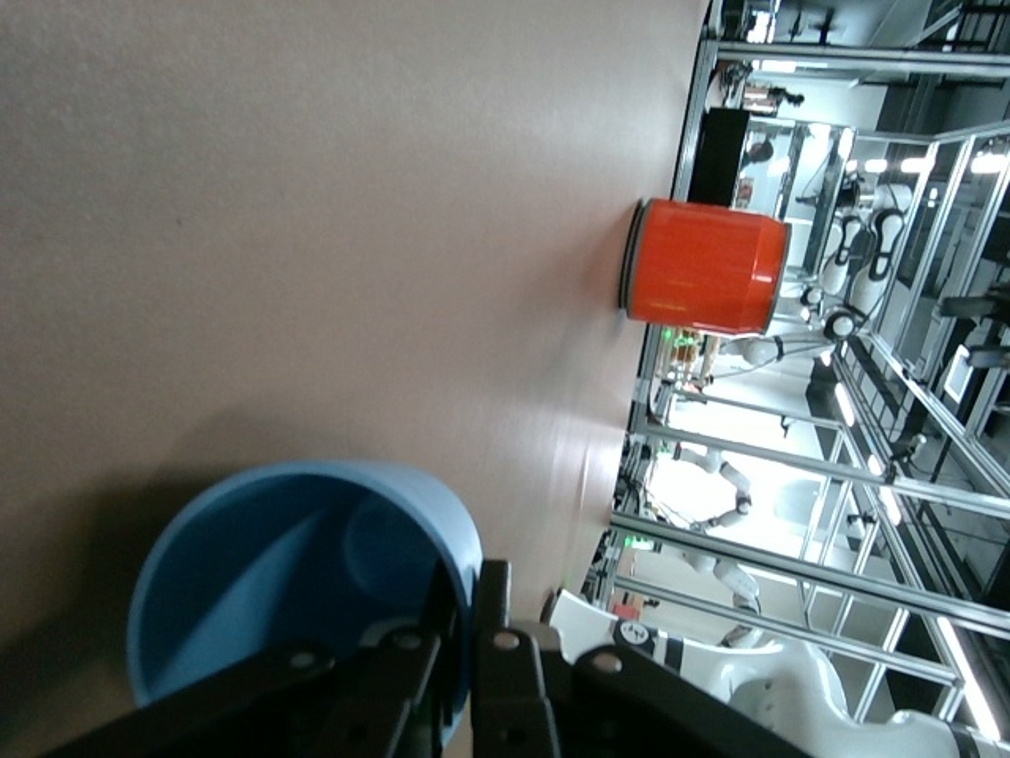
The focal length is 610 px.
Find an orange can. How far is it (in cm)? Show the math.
Location: (703, 264)
Opposite edges: (694, 328), (714, 206)
Apparent size = sqrt((714 - 694)^2 + (328 - 206)^2) = 124 px
Real size: about 16.7 cm
Distance from the camera = focal length * real size / apparent size = 610 * 16.7 / 124 = 82.2 cm
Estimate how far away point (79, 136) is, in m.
0.118
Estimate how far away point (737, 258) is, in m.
0.791
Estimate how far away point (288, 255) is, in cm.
18.3
